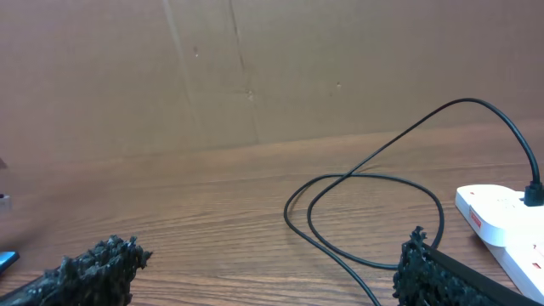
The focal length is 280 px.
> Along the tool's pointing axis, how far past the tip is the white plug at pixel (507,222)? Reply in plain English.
131 millimeters forward.
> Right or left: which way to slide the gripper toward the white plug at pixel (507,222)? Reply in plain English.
Easy: right.
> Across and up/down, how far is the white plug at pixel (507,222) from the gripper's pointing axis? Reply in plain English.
It's 217 millimeters right and 92 millimeters down in the gripper's frame.
